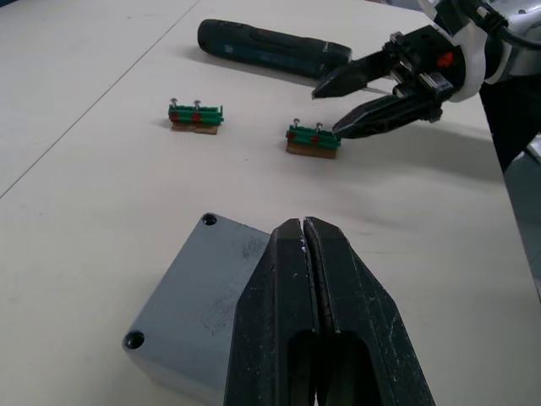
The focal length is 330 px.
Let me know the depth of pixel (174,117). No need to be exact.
~30cm

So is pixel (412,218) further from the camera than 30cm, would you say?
Nope

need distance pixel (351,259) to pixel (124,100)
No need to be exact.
~33cm

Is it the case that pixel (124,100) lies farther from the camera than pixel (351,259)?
Yep

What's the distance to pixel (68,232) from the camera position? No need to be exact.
~23cm

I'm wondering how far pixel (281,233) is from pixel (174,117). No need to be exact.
~25cm

